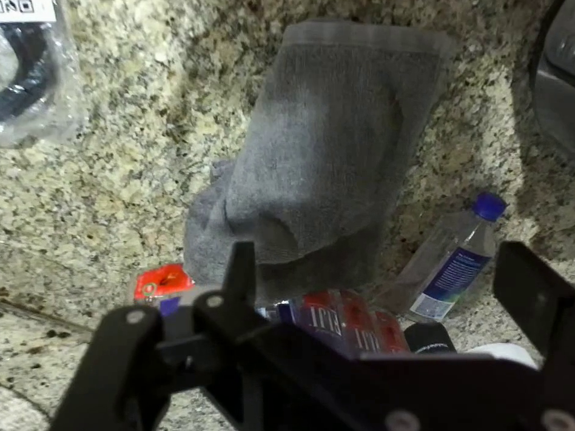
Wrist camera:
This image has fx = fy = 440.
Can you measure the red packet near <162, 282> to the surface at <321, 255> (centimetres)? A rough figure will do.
18 cm.
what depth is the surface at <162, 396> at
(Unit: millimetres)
113 mm.
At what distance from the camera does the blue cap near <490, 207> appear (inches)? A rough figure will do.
19 in.
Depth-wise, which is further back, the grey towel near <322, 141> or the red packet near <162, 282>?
The red packet.
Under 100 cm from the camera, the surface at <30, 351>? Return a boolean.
True
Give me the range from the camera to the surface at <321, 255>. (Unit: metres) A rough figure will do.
0.50 m.
